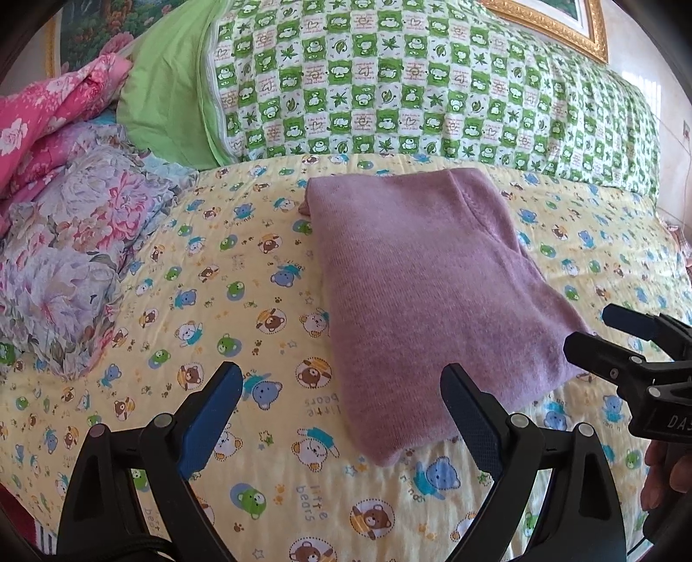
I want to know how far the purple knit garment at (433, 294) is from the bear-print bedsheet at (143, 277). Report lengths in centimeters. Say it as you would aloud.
thirty-eight centimetres
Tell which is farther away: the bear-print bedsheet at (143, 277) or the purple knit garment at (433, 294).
the bear-print bedsheet
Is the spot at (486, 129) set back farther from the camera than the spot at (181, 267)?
yes
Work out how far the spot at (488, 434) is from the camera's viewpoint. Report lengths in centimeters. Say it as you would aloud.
six centimetres
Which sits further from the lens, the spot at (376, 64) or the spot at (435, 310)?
the spot at (376, 64)
